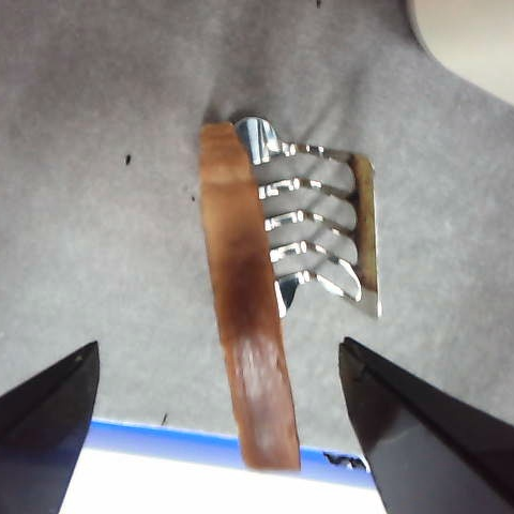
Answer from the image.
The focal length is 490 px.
How much left-right adjustment before the fingers are lined up with the rack at (365, 227) in cm? Answer in a sentence.
To line the gripper up with the rack at (365, 227), it needs to move 7.0 cm right.
Looking at the image, how far left or right of the fingertips is the bread at (244, 288) in cm? Answer in a sentence.
The horizontal offset in the image from the tool tip to the bread at (244, 288) is 0.6 cm right.
what depth is the bread at (244, 288) at
I need it in cm. Answer in a sentence.
The bread at (244, 288) has a depth from the camera of 13.3 cm.
At what distance from the camera does the rack at (365, 227) appear in cm? Answer in a sentence.
The estimated depth of the rack at (365, 227) from the camera is 23.9 cm.
